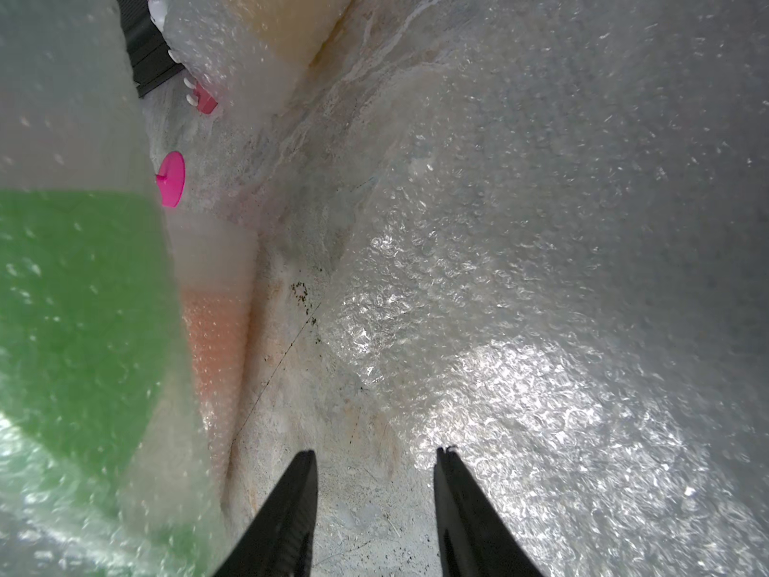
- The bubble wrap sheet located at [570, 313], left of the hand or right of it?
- Aligning the TCP with the bubble wrap sheet located at [570, 313] requires a shift to the right.
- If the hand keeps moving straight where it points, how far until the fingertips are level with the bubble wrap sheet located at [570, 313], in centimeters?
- Looking down the gripper's axis, the fingertips are behind the bubble wrap sheet located at [570, 313] by 8.1 centimeters.
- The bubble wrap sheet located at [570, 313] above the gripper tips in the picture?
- Yes.
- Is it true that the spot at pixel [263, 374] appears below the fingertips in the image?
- No.
